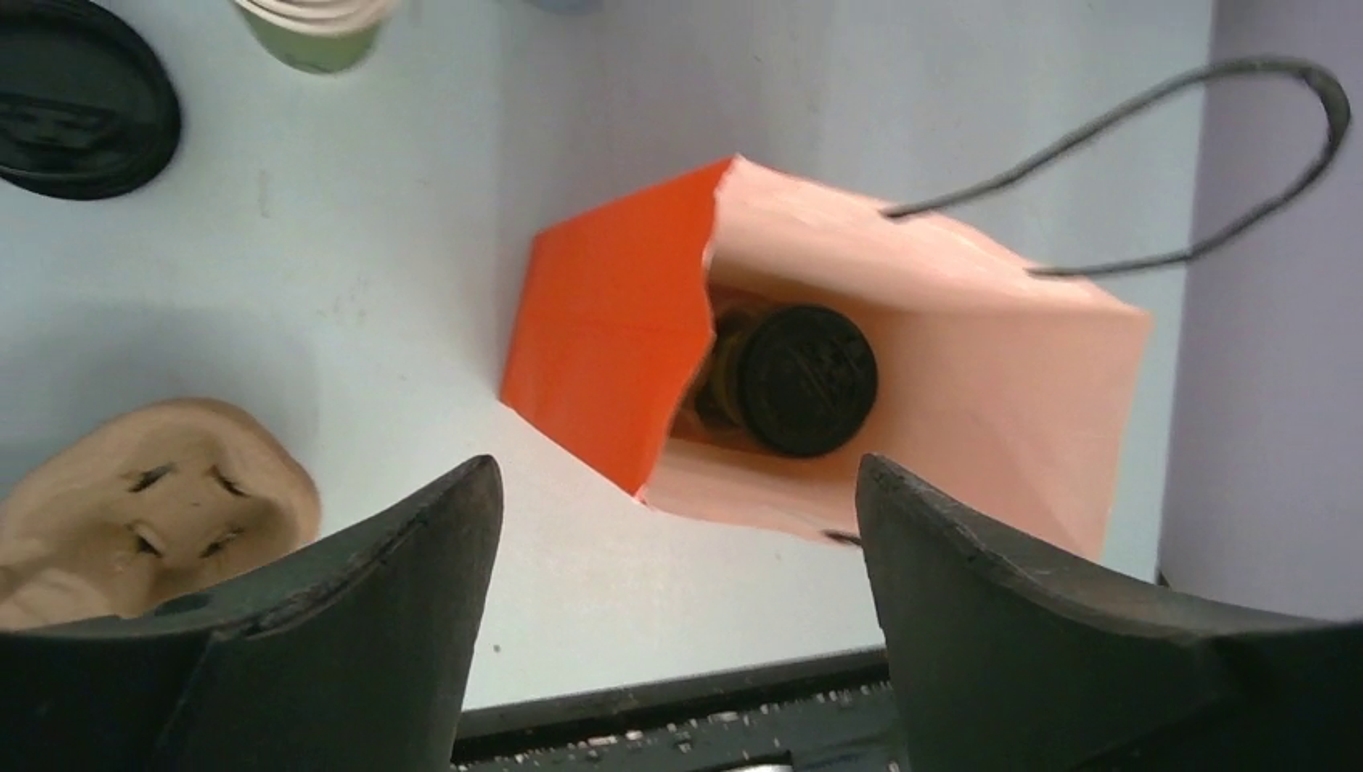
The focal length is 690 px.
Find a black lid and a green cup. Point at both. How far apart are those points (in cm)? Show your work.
Black lid: at (807, 361), depth: about 39.0 cm
Green cup: at (323, 52), depth: about 33.8 cm
Difference in the image plane: about 29.0 cm
Depth difference = 39.0 - 33.8 = 5.2 cm
Total distance = sqrt(difference in the image plane^2 + depth difference^2) = sqrt(29.0^2 + 5.2^2) = 29.5 cm
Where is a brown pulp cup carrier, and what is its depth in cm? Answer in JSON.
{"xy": [172, 502], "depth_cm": 34.4}
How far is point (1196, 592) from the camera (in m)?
0.789
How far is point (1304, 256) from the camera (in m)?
0.705
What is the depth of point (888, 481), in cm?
12.7
